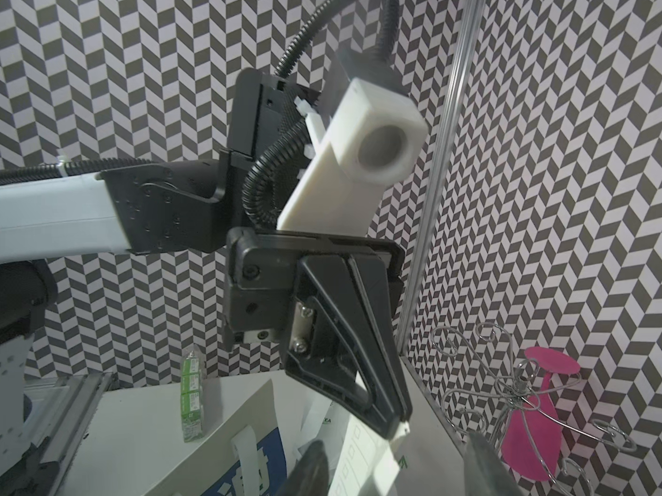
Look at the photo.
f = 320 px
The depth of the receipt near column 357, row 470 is 14 centimetres.
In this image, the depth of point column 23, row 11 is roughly 58 centimetres.
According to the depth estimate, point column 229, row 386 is 77 centimetres from the camera.
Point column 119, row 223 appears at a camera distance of 26 centimetres.
